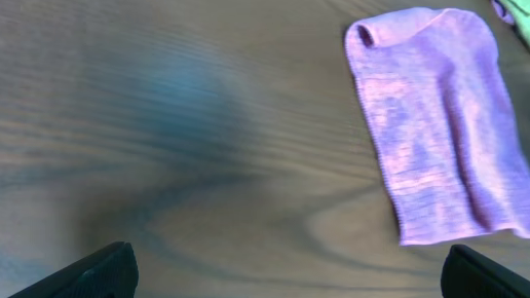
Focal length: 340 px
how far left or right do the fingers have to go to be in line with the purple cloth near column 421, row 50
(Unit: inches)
6.2 inches to the right

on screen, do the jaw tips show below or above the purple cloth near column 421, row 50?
below

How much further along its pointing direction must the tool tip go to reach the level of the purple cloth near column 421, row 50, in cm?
32.6 centimeters

